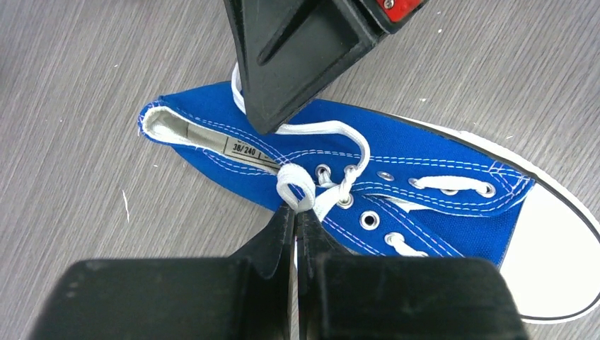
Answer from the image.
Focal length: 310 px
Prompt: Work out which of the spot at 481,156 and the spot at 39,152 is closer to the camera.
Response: The spot at 481,156, I think.

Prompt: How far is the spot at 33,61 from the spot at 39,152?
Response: Best guess: 3.1 in.

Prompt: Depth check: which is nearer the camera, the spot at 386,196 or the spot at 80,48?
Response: The closer one is the spot at 386,196.

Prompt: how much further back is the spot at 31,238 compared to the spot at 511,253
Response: I'd say 4.6 in.

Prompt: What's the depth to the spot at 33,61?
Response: The spot at 33,61 sits about 10.3 in away.

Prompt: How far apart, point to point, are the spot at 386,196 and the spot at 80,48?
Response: Roughly 10.7 in.

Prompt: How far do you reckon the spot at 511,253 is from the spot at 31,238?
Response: The distance is about 14.1 in.

